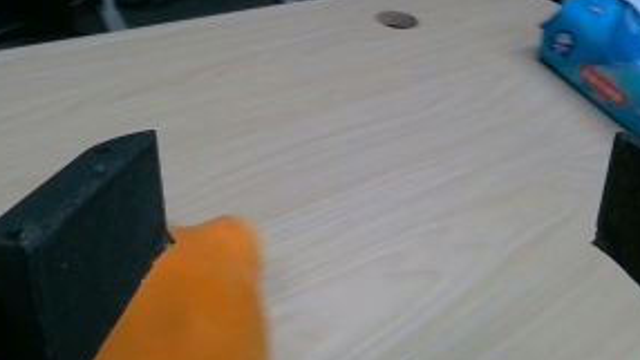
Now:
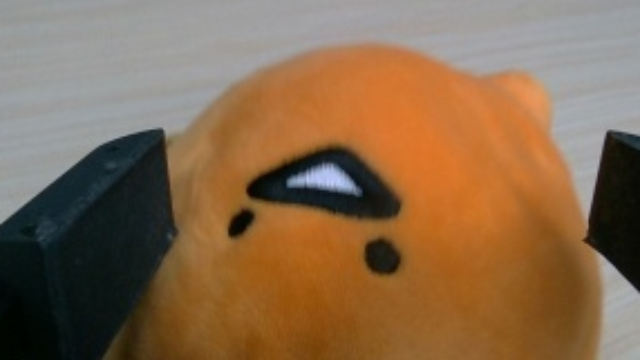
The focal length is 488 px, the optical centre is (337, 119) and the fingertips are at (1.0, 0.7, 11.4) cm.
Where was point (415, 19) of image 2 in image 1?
[225, 121]
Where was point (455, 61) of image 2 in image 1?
[257, 162]
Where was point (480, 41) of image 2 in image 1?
[285, 136]
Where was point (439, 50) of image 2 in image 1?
[246, 151]
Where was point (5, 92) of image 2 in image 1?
out of view
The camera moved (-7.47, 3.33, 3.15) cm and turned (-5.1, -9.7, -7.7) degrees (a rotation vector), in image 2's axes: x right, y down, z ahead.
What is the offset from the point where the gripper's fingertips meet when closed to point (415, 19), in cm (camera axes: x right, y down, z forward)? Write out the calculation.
In image 1: (225, 121)
Lens distortion: small
Corrected for the turn = (225, 121) rotated by (5.1, 9.7, 7.7) degrees = (313, 69)
Disparity in x = 313 - 415 = -102 px
Pixels from centre = 313 - 337 = -24 px
Depth = (focal length × move right - pixels from centre × move ahead) / disparity = (488 × (-7.47) - (-24) × 3.15) / (-102) = (-3645.36 - (-75.6)) / (-102) = -3569.76 / (-102) = 35.0 cm
Right of the camera = (x - centre x) × depth / focal length = (415 - 337) × 35.0 / 488 = 5.6 cm
Down from the camera = (y - centre y) × depth / focal length = (19 - 119) × 35.0 / 488 = -7.2 cm
Offset = (right, down, depth) - fingertips = (5.6, -7.2, 35.0) - (1.0, 0.7, 11.4) = (4.6, -7.9, 23.6) cm
Would the fingertips close on that exact spot? no
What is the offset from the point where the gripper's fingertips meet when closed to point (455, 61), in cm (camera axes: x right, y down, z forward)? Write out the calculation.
In image 1: (257, 162)
Lens distortion: small
Corrected for the turn = (257, 162) rotated by (5.1, 9.7, 7.7) degrees = (338, 113)
Disparity in x = 338 - 455 = -117 px
Pixels from centre = 338 - 337 = 1 px
Depth = (focal length × move right - pixels from centre × move ahead) / disparity = (488 × (-7.47) - 1 × 3.15) / (-117) = (-3645.36 - 3.15) / (-117) = -3648.51 / (-117) = 31.2 cm
Right of the camera = (x - centre x) × depth / focal length = (455 - 337) × 31.2 / 488 = 7.5 cm
Down from the camera = (y - centre y) × depth / focal length = (61 - 119) × 31.2 / 488 = -3.7 cm
Offset = (right, down, depth) - fingertips = (7.5, -3.7, 31.2) - (1.0, 0.7, 11.4) = (6.5, -4.4, 19.8) cm
Would the fingertips close on that exact spot? no
